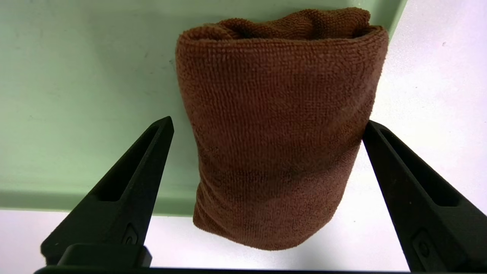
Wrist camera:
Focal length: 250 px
**How far should the jaws open to grab the towel?**
~7.4 cm

**How much is the distance from the towel at pixel (281, 125) to the tray at pixel (75, 75)?**
~12.2 cm

**Could you estimate how far the towel is from the camera?**
~9.1 cm

